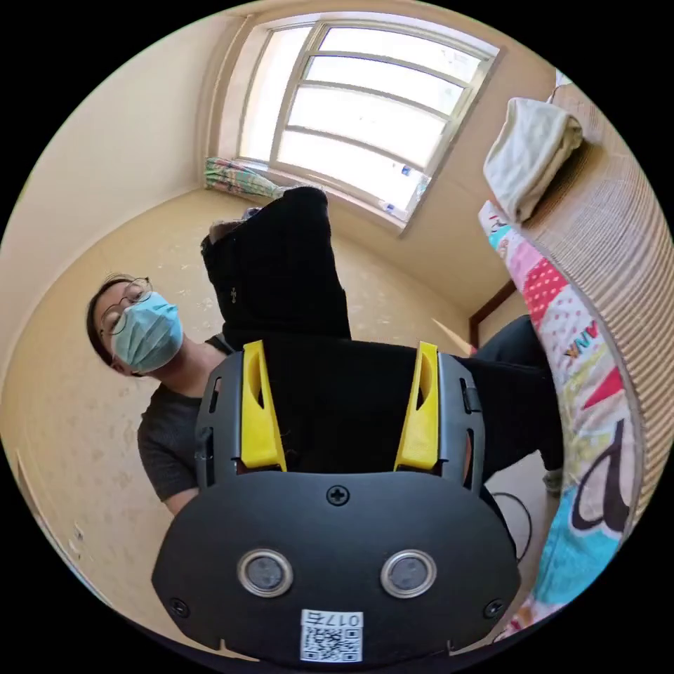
Along the viewing direction, how far away is the spot at pixel (359, 229)? [cm]
Answer: 152
Find the depth of the spot at pixel (263, 428). [cm]
Answer: 7
how far is the spot at pixel (263, 428) from the spot at pixel (359, 229) in real life
[cm]
Answer: 178
